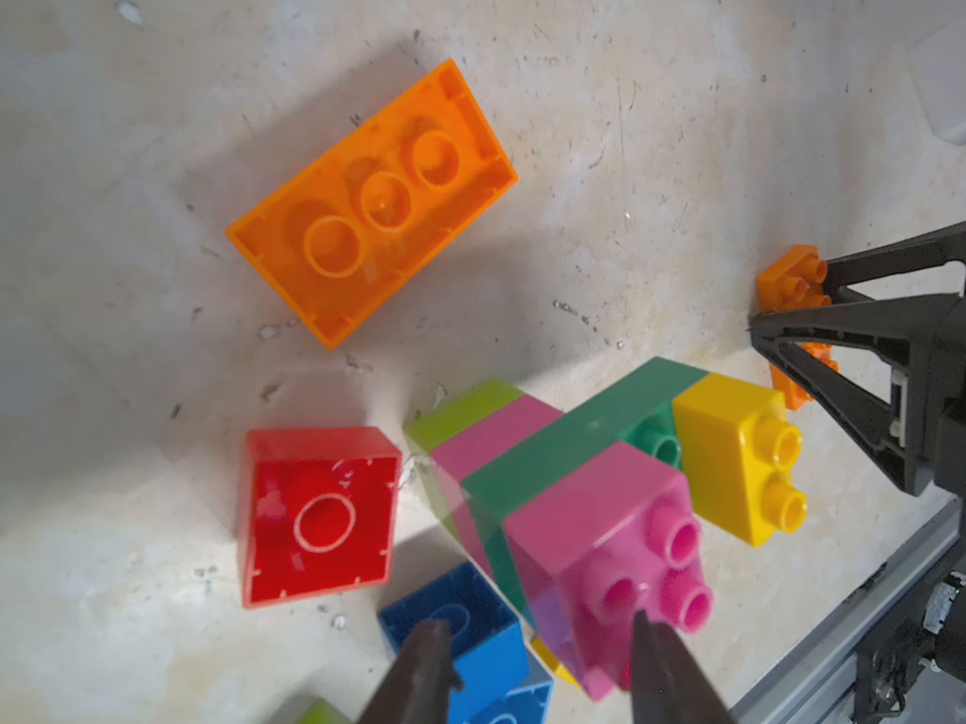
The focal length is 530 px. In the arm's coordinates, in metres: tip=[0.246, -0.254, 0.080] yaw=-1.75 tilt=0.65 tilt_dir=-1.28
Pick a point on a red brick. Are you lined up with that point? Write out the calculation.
Red brick: at (321, 517)
Where the gripper would land if it went straight down: (393, 490)
Offset right in the picture ≈ -0.024 m
Offset up in the picture ≈ 0.009 m (measured parallel to the ground, though from here the point appears below the landing spot)
Picture right, in the arm's axes = (cos(yaw), sin(yaw)) = (cos(-1.75), sin(-1.75)) = (-0.178, -0.984)
Picture up, in the arm's axes = (-sin(yaw), cos(yaw)) = (0.984, -0.178)
Move = offset right · picture right + offset up · picture up = -0.024 · (-0.178, -0.984) + 0.009 · (0.984, -0.178) = (0.013, 0.022) m
Target = tip + move = (0.246, -0.254) + (0.013, 0.022) = (0.259, -0.232) m
Length of the move = √(0.013² + 0.022²) = 0.026 m
Lined up (within 0.02 m)? 0.026 ≥ 0.02, so no
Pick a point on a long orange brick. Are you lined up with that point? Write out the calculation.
Long orange brick: at (374, 205)
Where the gripper would land if it went straight down: (393, 490)
Offset right in the picture ≈ -0.005 m
Offset up in the picture ≈ 0.073 m
Picture right, in the arm's axes = (cos(yaw), sin(yaw)) = (cos(-1.75), sin(-1.75)) = (-0.178, -0.984)
Picture up, in the arm's axes = (-sin(yaw), cos(yaw)) = (0.984, -0.178)
Move = offset right · picture right + offset up · picture up = -0.005 · (-0.178, -0.984) + 0.073 · (0.984, -0.178) = (0.073, -0.008) m
Target = tip + move = (0.246, -0.254) + (0.073, -0.008) = (0.319, -0.262) m
Length of the move = √(0.073² + (-0.008)²) = 0.073 m
Lined up (within 0.02 m)? 0.073 ≥ 0.02, so no
